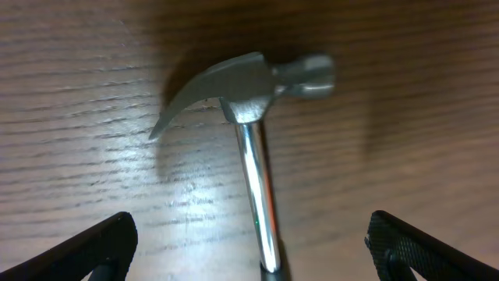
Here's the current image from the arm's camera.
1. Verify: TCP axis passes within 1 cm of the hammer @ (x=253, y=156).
no
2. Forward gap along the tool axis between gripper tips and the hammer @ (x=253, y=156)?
2.2 cm or so.
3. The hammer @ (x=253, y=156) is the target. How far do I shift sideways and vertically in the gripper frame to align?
You'd move 0.2 cm to the right and 2.0 cm up.
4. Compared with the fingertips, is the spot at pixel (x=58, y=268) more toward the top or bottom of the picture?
The spot at pixel (x=58, y=268) is nearer the bottom of the picture than the fingertips.
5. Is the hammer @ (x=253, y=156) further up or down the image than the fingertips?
The hammer @ (x=253, y=156) is further up in the image.
